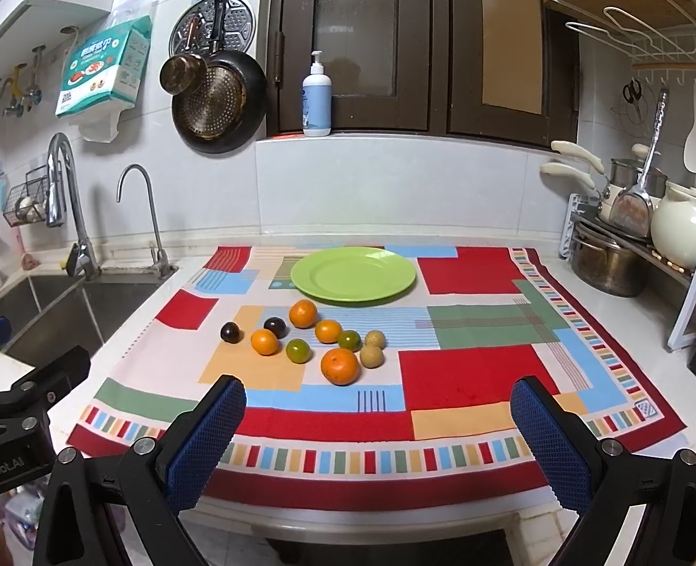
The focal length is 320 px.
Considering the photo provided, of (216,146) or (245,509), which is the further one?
(216,146)

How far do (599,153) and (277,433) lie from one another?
84.9 centimetres

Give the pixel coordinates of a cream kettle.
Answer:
(687, 230)

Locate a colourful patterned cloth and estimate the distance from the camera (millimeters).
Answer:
(467, 377), 344 millimeters

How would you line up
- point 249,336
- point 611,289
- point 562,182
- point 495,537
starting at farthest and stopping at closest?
point 562,182 > point 611,289 > point 249,336 > point 495,537

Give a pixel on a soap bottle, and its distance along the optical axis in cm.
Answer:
(317, 97), 56.8 cm

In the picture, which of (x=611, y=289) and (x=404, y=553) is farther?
(x=611, y=289)

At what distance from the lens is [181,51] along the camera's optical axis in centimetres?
50.2

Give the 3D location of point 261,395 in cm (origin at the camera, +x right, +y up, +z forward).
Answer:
(-9.6, -12.2, 32.9)

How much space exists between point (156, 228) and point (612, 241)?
0.93 metres

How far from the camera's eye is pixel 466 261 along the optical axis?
0.63 m

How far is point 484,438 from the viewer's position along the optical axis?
263mm

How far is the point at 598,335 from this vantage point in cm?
38.8

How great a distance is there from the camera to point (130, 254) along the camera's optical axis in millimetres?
715

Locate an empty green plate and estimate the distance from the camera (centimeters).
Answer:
[353, 273], 59.0 centimeters

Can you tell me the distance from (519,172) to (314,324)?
0.54 meters

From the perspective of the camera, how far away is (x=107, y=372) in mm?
328

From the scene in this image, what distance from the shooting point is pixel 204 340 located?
41.7 cm

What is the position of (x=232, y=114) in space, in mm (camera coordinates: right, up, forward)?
(-233, 326, 542)

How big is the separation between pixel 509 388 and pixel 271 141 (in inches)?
24.02

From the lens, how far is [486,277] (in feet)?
1.88
